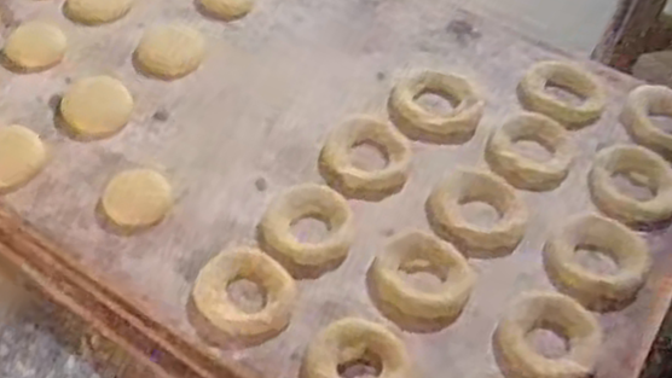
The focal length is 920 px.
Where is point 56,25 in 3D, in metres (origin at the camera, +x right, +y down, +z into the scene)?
(-0.235, -0.137, 0.746)

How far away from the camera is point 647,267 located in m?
0.676

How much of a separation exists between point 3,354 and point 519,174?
0.393 m

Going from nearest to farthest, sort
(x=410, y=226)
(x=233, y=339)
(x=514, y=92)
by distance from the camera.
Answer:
1. (x=233, y=339)
2. (x=410, y=226)
3. (x=514, y=92)

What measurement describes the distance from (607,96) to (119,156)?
0.406m

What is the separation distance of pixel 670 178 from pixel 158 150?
0.388 meters

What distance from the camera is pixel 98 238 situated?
0.623m

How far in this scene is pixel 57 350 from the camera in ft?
1.997

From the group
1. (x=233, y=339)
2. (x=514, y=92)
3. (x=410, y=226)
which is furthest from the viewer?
(x=514, y=92)

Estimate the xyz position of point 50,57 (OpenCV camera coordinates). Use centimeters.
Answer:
(-23.1, -10.6, 72.1)

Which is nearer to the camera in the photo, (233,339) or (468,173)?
(233,339)

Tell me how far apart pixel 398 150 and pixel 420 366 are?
182 millimetres

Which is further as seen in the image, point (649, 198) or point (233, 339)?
point (649, 198)

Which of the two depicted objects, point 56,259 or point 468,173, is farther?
point 468,173

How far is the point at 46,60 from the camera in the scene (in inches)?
28.26

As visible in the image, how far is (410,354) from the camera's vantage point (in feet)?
1.966

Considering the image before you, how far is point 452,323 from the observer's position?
2.032 ft

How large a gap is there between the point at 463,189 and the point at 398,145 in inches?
2.36

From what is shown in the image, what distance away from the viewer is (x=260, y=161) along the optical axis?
27.33 inches

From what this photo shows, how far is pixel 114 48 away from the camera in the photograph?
0.745m

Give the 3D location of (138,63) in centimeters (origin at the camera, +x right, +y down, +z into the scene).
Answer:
(-16.1, -10.2, 73.5)

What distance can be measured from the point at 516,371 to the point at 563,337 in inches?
1.79

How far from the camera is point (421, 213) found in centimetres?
67.6
